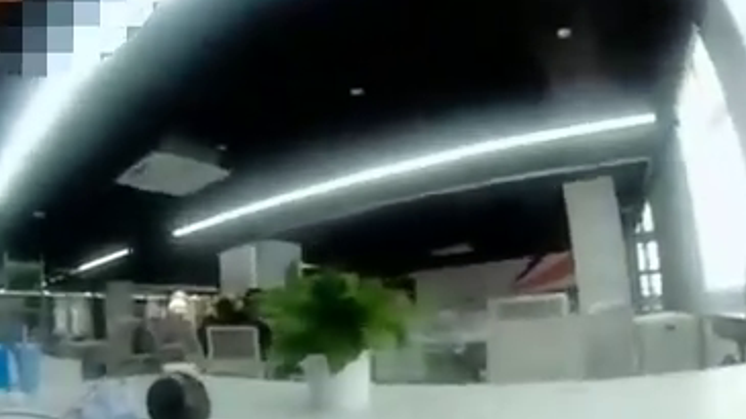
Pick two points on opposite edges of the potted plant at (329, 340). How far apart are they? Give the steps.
Real size ≈ 27.3 cm
Edge pixels: (272, 340), (403, 340)
Size in pixels = 403 - 272 = 131 px
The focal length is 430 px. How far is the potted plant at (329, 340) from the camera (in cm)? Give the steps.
Depth = focal length · real size / size in pixels = 430 · 27.3 / 131 = 89.6 cm
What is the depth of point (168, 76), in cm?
253.6
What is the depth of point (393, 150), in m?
3.993
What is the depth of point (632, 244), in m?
4.377
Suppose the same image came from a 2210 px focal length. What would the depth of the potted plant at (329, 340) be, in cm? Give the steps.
Depth = focal length · real size / size in pixels = 2210 · 27.3 / 131 = 460.6 cm
